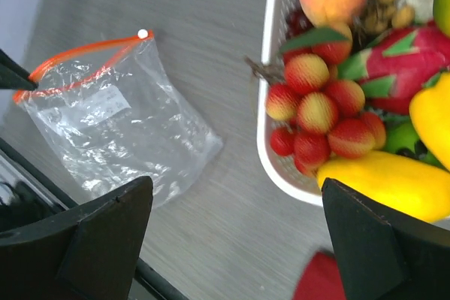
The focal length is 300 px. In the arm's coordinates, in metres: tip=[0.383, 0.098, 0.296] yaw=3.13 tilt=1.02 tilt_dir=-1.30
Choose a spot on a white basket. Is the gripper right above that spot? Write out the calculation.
White basket: pixel (264, 58)
Spot straight below the gripper: (309, 178)
Error right in the image ≈ -0.050 m
Error up in the image ≈ 0.139 m
Image right, in the arm's axes = (cos(yaw), sin(yaw)) = (cos(3.13), sin(3.13)) = (-1.000, 0.012)
Image up, in the arm's axes = (-sin(yaw), cos(yaw)) = (-0.012, -1.000)
Move = error right · image right + error up · image up = -0.050 · (-1.000, 0.012) + 0.139 · (-0.012, -1.000) = (0.048, -0.140) m
New position = tip + move = (0.383, 0.098) + (0.048, -0.140) = (0.431, -0.042) m
Length of the move = √(0.048² + (-0.140)²) = 0.148 m
Lined up (within 0.02 m)? 0.148 ≥ 0.02, so no
